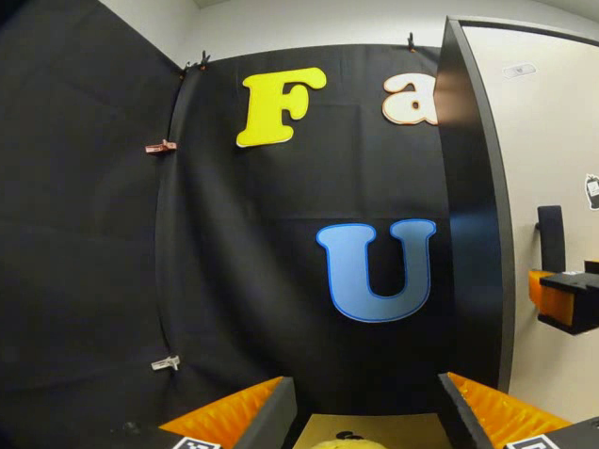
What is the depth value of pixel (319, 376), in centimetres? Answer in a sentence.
From the lens, pixel (319, 376) is about 73.6cm away.

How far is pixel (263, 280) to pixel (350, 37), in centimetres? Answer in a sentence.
A string stretched from pixel (263, 280) to pixel (350, 37) would measure 96.9cm.

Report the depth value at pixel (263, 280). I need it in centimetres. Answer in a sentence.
Looking through the camera, pixel (263, 280) is about 79.0cm away.

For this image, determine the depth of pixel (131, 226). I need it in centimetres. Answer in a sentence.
Pixel (131, 226) has a depth from the camera of 70.0cm.

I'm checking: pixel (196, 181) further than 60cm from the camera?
Yes

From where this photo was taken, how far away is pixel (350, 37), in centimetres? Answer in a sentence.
The distance from the camera to pixel (350, 37) is 87.8cm.

